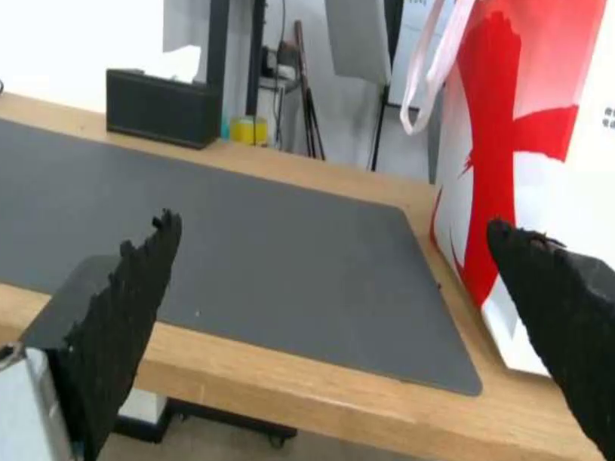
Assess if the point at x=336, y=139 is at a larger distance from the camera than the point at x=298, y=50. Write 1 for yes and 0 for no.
1
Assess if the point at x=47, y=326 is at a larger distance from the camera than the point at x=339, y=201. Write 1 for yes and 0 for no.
0
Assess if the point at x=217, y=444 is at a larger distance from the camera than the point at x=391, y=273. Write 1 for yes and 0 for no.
1
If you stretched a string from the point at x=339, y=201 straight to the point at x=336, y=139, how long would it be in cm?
262.1cm
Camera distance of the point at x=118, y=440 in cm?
111.3cm
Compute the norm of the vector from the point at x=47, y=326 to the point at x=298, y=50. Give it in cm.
288.1cm
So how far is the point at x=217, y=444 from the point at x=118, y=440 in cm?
29.8cm
